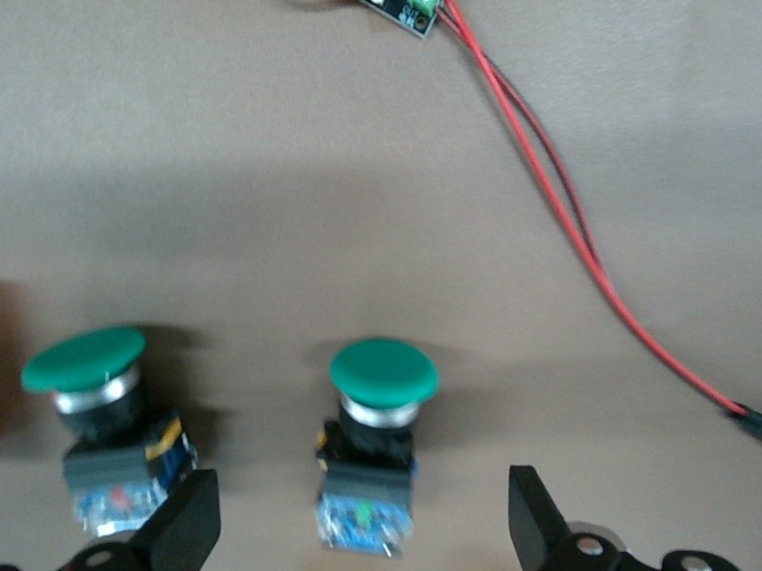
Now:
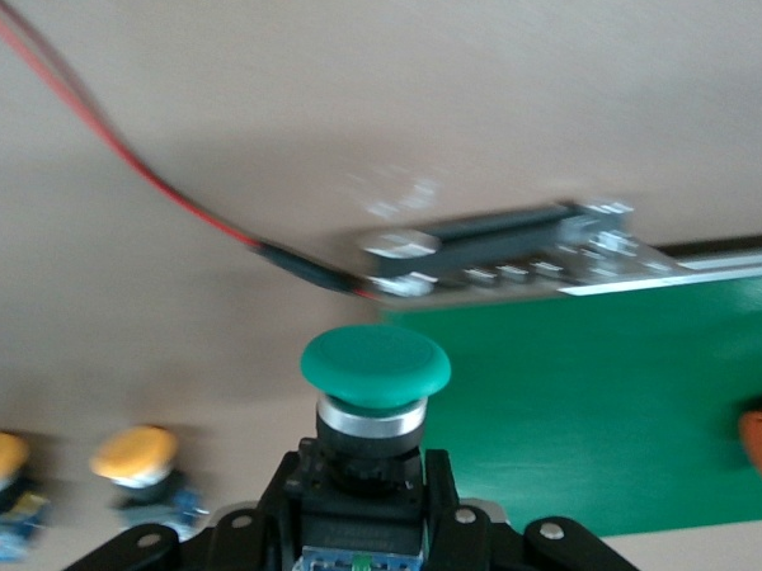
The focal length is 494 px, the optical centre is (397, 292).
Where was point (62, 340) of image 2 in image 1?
[434, 509]
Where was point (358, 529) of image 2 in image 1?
moved
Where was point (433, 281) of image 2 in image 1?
out of view
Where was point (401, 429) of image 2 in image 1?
moved
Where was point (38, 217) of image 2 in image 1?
[465, 360]
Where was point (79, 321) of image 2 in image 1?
[464, 488]
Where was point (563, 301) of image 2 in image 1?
out of view
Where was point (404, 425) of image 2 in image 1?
moved
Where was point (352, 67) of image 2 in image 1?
out of view
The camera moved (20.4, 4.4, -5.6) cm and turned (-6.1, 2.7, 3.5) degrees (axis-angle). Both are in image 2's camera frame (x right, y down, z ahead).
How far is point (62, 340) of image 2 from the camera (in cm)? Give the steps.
Match in image 1: (434, 509)
Lens distortion: small
Corrected for the turn = (434, 509) rotated by (6.1, -2.7, -3.5) degrees = (421, 447)
Disparity in x = 421 − 62 = 359 px
Pixels from centre = 421 − 397 = 24 px
Depth = (focal length × move right − pixels from centre × move ahead) ÷ disparity = (494 × 20.4 − 24 × (-5.6)) ÷ 359 = (10077.6 − (-134.4)) ÷ 359 = 10212 ÷ 359 = 28.4 cm
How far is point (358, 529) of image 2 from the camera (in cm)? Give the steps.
Match in image 1: it moved, so can't triangulate
Estimated depth ≈ 12.6 cm
